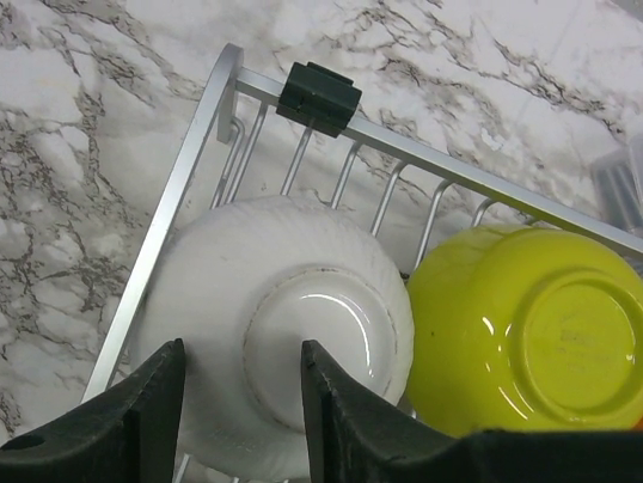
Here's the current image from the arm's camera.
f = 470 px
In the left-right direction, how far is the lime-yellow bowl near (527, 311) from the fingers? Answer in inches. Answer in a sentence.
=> The left-right offset of the lime-yellow bowl near (527, 311) with respect to the end effector is 4 in to the right.
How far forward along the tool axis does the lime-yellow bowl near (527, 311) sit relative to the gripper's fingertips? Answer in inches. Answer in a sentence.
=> Depth-wise, along the approach, the lime-yellow bowl near (527, 311) lies in front of the fingers by 1 in.
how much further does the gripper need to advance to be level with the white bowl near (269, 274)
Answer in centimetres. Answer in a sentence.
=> To be level with the white bowl near (269, 274), the gripper must still advance 2 cm.
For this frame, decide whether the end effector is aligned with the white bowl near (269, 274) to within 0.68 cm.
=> Nope
